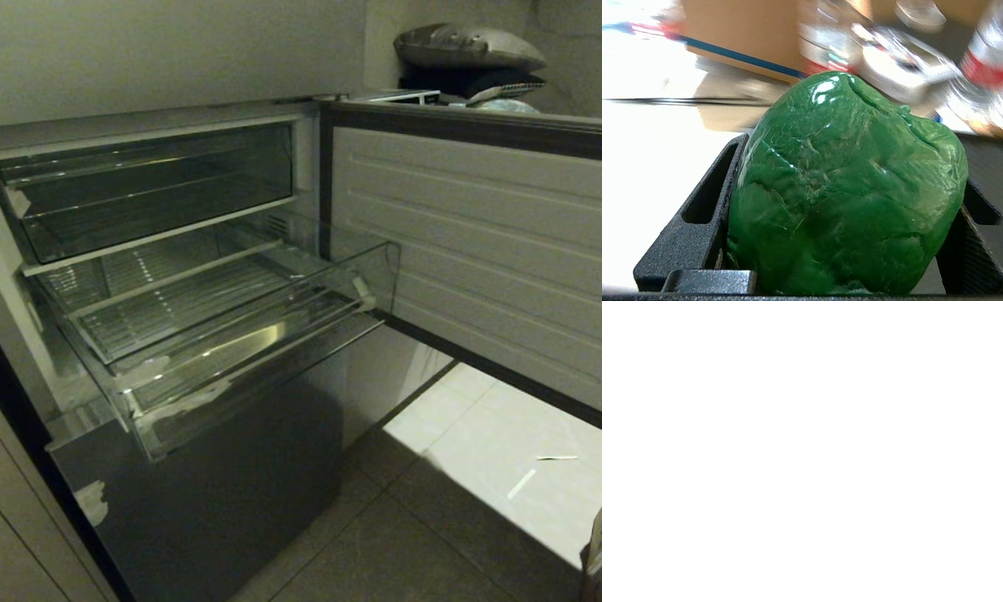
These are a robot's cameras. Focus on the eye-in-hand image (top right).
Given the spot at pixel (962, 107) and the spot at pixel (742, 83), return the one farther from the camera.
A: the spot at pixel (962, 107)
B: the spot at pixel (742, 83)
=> B
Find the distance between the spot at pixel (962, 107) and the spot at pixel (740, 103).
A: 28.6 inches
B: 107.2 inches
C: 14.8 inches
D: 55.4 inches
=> C
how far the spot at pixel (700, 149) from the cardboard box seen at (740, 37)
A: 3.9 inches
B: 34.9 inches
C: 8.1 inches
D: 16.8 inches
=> C
